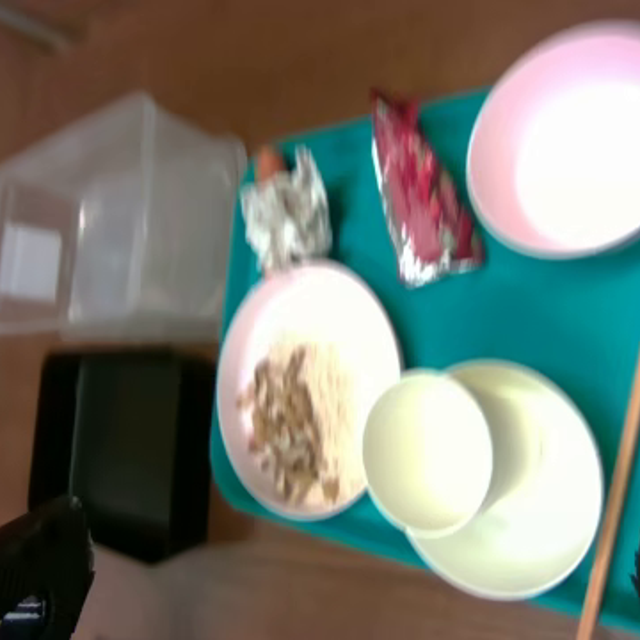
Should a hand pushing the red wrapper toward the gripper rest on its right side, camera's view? Yes
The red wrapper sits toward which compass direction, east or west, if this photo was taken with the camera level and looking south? West
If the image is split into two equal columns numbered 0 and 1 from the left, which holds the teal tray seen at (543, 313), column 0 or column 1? Column 1
